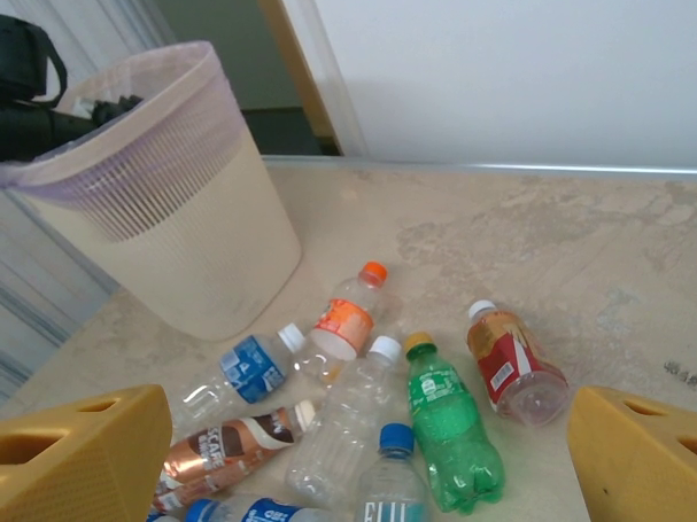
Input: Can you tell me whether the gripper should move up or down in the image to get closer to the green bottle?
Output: down
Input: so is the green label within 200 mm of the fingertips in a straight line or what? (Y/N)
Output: N
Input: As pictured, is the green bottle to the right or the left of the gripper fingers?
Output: right
